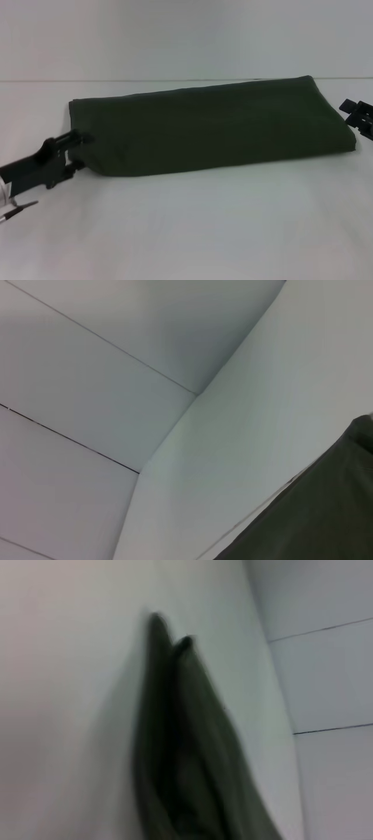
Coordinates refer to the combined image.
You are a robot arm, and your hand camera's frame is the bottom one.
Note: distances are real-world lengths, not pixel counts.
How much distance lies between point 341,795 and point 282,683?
35.7 centimetres

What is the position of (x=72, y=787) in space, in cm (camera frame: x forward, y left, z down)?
(16.4, 5.0, 3.9)

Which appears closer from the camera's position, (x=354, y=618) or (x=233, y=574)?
(x=233, y=574)

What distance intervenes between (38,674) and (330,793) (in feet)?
3.411

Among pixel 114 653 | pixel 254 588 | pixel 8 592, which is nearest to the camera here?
pixel 8 592

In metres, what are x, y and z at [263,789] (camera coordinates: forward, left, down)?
(0.572, -0.131, 0.140)

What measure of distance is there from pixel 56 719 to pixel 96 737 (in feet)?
0.097

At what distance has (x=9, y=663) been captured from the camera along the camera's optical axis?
0.144 m

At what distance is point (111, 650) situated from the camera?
219mm

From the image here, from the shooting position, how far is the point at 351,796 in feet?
3.293

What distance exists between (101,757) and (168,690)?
0.096 metres

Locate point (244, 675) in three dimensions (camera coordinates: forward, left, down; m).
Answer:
(0.596, -0.104, -0.044)

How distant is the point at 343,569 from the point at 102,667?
82.8cm

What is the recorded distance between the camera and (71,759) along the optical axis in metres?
0.167

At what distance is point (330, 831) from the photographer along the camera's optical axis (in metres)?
0.962

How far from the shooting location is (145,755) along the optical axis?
22.5 cm

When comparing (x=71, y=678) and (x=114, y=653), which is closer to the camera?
(x=71, y=678)

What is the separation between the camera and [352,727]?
3.750 ft

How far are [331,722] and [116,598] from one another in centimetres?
105.9

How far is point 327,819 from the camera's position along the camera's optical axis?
98.7 cm

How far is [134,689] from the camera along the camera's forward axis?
0.778 ft

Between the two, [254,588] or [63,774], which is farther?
[254,588]

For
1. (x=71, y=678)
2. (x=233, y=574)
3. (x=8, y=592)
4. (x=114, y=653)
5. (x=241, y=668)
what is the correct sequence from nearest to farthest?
(x=8, y=592)
(x=71, y=678)
(x=114, y=653)
(x=241, y=668)
(x=233, y=574)
